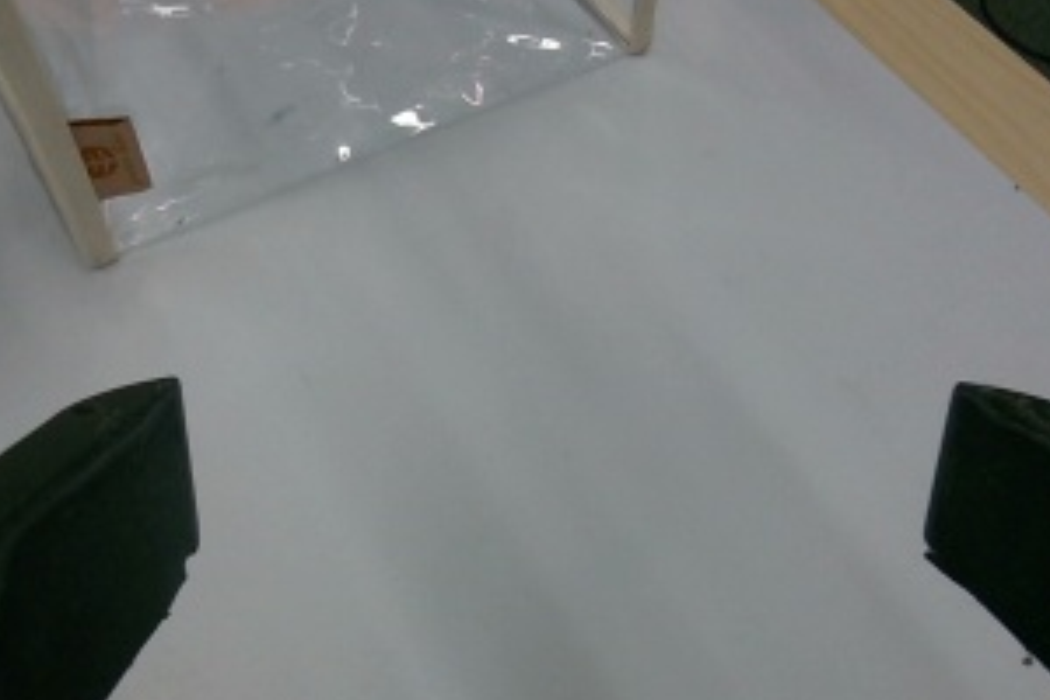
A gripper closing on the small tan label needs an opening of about 1.7 cm.
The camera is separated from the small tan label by 23.6 cm.
